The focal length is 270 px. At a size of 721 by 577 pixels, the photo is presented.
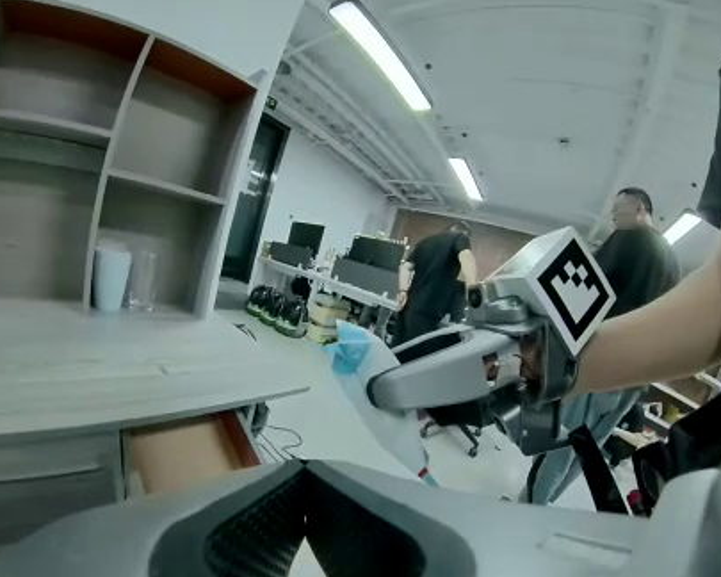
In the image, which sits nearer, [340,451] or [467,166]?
[340,451]

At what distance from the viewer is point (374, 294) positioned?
8.721ft

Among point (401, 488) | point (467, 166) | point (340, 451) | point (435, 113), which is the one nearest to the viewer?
point (401, 488)

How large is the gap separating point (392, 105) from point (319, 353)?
2.96 m

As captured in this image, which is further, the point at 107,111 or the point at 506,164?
the point at 506,164

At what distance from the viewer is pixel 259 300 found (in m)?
3.22

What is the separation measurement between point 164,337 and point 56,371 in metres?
0.21

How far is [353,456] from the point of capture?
4.142 ft

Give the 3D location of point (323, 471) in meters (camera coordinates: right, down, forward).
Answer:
(-0.012, 0.069, 0.087)

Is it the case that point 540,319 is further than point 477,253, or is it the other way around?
point 477,253

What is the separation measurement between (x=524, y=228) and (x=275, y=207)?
14.004ft

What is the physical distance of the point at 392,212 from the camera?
5771mm

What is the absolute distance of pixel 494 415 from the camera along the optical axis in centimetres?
20.0

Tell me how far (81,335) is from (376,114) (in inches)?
148.89

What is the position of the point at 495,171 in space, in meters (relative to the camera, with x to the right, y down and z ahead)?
(1.960, -1.684, 3.743)

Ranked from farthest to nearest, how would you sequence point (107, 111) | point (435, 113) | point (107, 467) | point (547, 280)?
point (435, 113), point (107, 111), point (107, 467), point (547, 280)

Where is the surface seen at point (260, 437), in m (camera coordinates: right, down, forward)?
(-0.475, 0.734, 1.130)

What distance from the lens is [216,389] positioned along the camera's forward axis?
0.31 meters

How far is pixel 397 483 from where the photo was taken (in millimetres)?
78

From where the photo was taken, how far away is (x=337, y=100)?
2.92m

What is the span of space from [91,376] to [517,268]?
45.5cm

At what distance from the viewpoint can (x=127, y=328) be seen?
36.7 cm

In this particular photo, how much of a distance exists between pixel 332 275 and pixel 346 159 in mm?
2586
